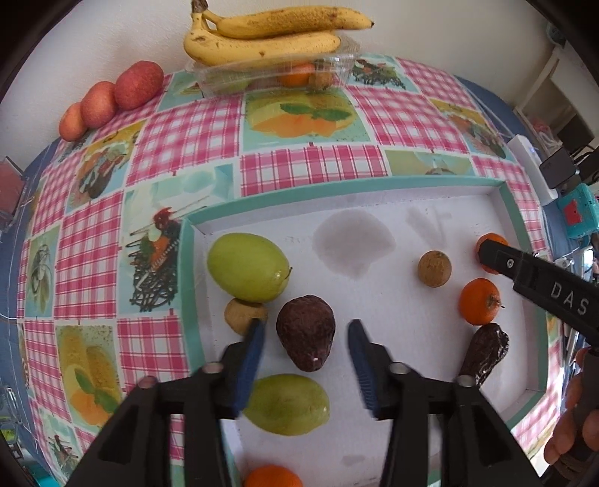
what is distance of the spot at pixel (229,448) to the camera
about 108 mm
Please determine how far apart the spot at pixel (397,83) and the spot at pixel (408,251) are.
about 259 mm
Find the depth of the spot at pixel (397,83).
about 230 mm
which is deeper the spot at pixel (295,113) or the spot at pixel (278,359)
the spot at pixel (295,113)
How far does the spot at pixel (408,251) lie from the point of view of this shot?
about 162 mm
